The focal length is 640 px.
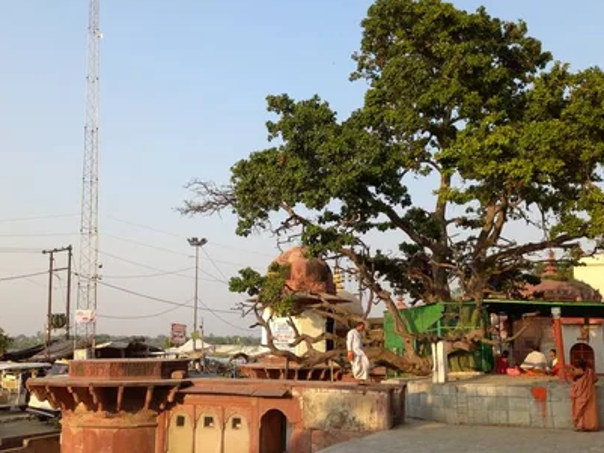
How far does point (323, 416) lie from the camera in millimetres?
14532

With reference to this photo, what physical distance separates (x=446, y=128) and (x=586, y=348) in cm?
1001

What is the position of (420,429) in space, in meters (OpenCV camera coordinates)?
(2.40, 4.10, 12.80)

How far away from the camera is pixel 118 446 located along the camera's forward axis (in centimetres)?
1896

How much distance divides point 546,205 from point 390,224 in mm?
4752

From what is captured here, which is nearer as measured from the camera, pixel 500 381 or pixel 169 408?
pixel 500 381

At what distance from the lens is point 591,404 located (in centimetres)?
1194

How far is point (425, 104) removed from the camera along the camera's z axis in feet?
64.5

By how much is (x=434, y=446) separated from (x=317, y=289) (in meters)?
18.1

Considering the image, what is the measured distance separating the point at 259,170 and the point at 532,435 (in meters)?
11.5

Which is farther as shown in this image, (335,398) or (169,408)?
(169,408)

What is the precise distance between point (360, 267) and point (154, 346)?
21.7 metres

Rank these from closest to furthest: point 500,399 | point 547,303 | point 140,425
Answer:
point 500,399 → point 547,303 → point 140,425

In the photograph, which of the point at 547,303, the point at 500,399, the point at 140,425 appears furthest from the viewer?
the point at 140,425

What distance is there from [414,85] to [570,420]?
1163cm

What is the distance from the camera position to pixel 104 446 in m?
18.9

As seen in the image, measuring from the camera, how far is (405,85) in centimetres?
2044

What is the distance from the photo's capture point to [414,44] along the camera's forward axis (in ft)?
68.5

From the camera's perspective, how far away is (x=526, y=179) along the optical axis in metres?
16.9

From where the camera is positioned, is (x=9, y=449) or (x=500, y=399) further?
(x=9, y=449)

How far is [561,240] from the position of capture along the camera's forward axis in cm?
1900

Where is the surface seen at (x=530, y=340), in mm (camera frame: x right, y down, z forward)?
(11025, 5507, 30554)

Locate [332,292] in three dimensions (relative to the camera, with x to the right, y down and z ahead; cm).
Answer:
(143, 312, 3013)
